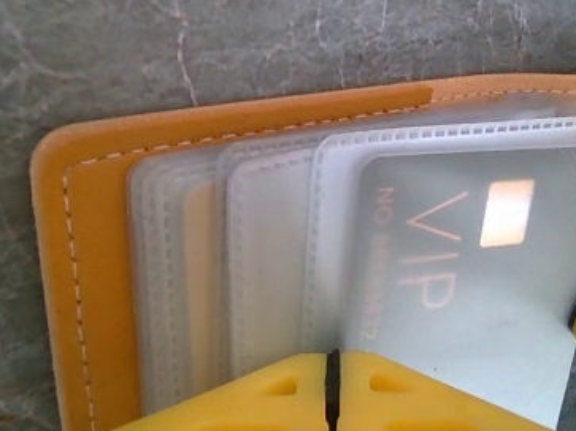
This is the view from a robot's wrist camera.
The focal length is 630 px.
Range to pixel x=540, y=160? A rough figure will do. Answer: The z-distance from the camera to pixel x=540, y=160 is 94mm.
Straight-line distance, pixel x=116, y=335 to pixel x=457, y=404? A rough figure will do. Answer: The direct distance between pixel x=116, y=335 and pixel x=457, y=404 works out to 44mm.
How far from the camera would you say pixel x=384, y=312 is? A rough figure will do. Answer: Pixel x=384, y=312 appears at a camera distance of 95mm.
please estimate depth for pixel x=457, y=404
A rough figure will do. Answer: Pixel x=457, y=404 sits 75mm from the camera.
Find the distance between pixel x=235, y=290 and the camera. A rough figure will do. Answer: Relative to the camera, pixel x=235, y=290 sits at a depth of 84mm.
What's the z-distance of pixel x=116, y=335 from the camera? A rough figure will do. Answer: The depth of pixel x=116, y=335 is 85mm.
